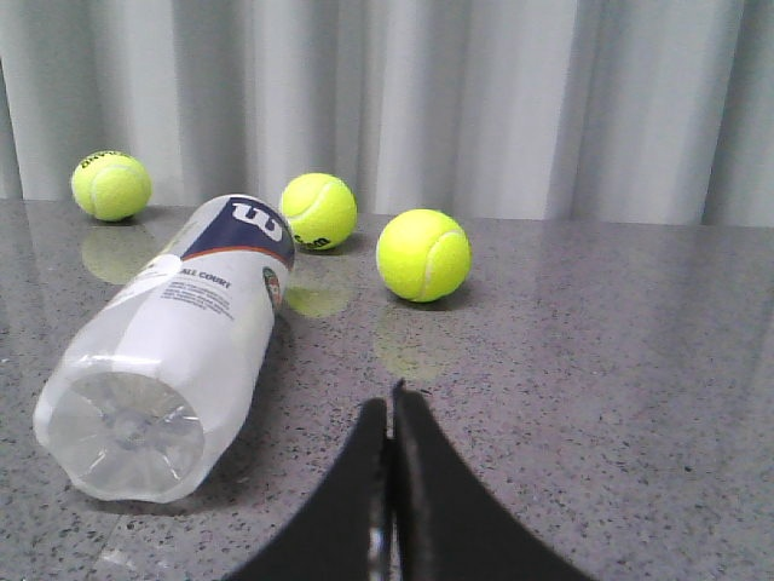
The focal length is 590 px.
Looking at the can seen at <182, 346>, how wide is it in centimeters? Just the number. 7.4
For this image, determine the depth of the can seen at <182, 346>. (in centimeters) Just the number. 22.7
